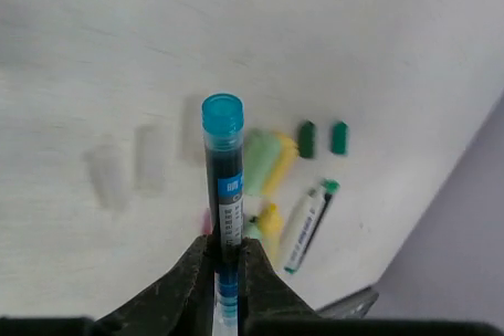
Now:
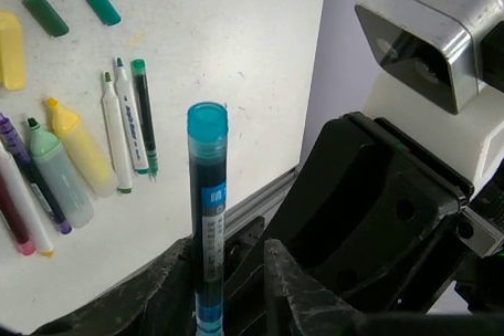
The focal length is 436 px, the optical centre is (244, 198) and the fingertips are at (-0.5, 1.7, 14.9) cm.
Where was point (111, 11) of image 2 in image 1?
[341, 144]
